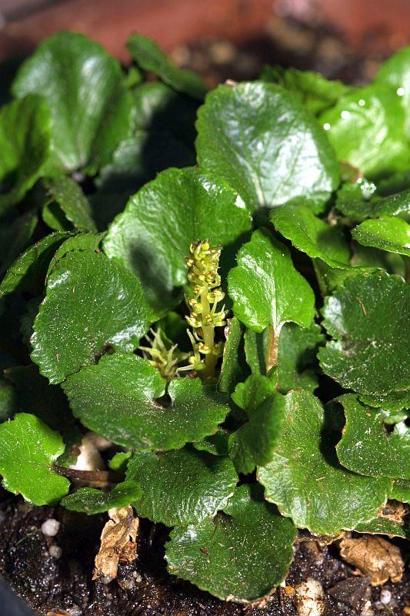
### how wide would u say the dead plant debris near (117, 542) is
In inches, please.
0.3

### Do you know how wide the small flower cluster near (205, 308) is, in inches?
0.3

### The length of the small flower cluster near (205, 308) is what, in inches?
1.1

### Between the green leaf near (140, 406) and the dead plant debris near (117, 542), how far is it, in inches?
1.2

